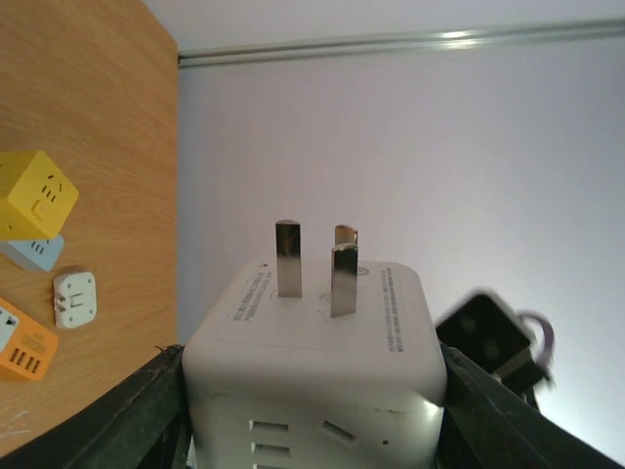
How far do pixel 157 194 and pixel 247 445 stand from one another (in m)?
0.687

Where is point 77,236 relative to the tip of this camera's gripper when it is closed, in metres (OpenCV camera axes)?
(-0.300, -0.027, 0.395)

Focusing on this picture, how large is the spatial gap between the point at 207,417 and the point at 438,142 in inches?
31.46

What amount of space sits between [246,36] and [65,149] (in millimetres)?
467

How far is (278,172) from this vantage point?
814 mm

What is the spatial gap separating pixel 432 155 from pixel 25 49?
0.678 m

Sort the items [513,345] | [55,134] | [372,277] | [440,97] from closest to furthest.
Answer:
[372,277], [513,345], [55,134], [440,97]

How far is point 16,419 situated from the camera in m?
0.393

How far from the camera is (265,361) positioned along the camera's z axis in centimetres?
7.2

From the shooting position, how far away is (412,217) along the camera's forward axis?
0.784 meters

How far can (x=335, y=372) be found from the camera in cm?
7.0

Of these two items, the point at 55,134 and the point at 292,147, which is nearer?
the point at 55,134

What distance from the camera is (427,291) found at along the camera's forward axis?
0.774 m

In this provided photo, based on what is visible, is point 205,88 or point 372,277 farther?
point 205,88

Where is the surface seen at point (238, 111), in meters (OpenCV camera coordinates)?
(-0.154, -0.261, 0.832)

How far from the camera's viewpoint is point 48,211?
0.335 m

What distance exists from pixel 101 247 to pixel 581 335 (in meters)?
0.871

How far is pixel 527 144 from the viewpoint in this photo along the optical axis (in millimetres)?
772

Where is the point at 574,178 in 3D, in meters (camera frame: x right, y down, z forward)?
(0.532, -0.107, 0.759)

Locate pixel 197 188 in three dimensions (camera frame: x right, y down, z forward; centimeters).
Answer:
(-24.1, -9.4, 82.4)

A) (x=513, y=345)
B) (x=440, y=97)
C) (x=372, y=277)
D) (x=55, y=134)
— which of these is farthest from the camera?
(x=440, y=97)

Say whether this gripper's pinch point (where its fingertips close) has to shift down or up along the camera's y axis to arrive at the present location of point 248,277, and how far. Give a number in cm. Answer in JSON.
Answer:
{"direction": "up", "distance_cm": 2.1}

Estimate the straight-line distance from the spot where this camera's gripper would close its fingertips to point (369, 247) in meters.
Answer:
0.703

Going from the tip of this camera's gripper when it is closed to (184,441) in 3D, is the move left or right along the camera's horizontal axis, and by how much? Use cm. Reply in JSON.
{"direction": "left", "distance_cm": 2.2}

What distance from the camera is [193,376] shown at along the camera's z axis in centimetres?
7.4

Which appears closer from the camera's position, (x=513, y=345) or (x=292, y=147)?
(x=513, y=345)
